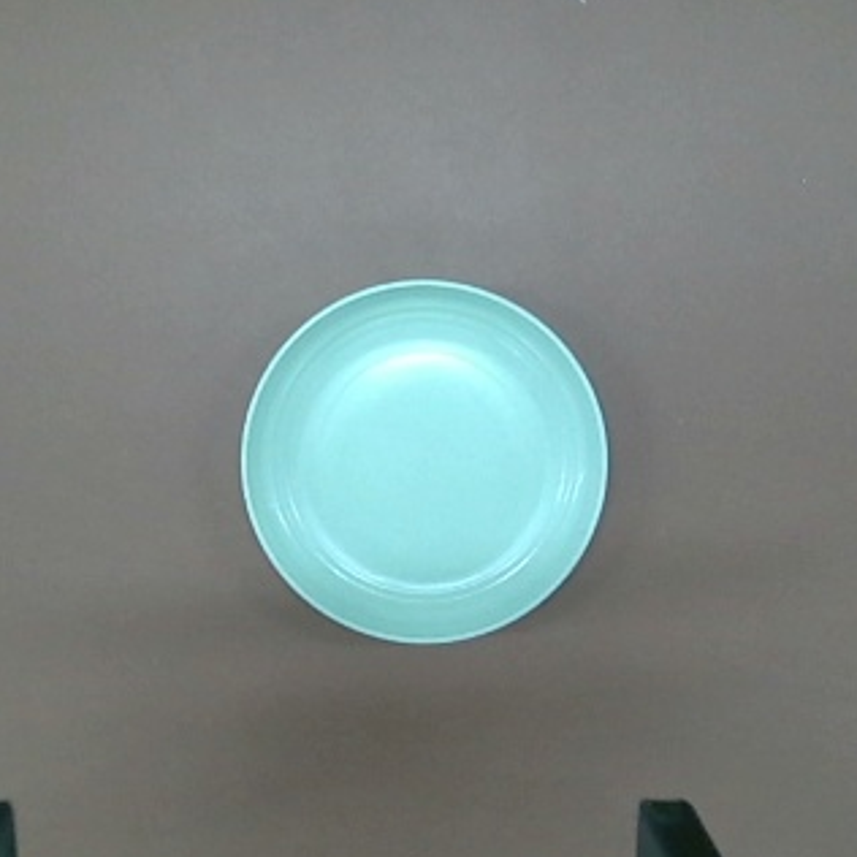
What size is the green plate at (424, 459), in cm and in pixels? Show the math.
Real size ≈ 19.8 cm
Edge pixels: (240, 462), (608, 462)
Apparent size = 608 - 240 = 368 px
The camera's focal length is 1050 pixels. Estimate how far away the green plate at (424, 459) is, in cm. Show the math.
Distance from the camera = focal length * real size / apparent size = 1050 * 19.8 / 368 = 56.5 cm
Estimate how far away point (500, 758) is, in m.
0.602
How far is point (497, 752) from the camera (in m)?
0.602
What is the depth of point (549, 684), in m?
0.598
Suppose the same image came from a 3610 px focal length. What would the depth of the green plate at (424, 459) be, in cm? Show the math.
Distance from the camera = focal length * real size / apparent size = 3610 * 19.8 / 368 = 194.2 cm
